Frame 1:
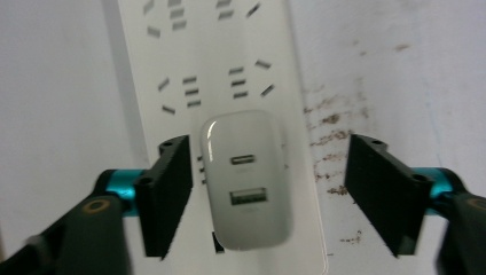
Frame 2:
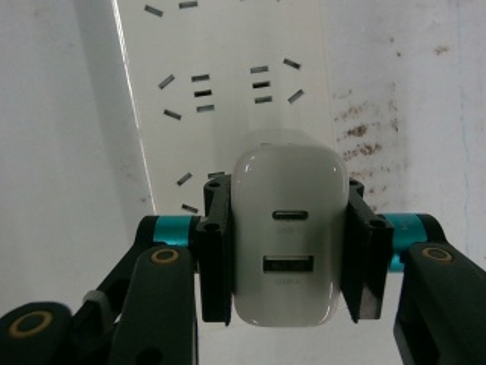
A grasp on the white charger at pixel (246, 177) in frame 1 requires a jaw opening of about 3.8 centimetres.
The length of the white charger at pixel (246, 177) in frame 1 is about 6.7 centimetres.
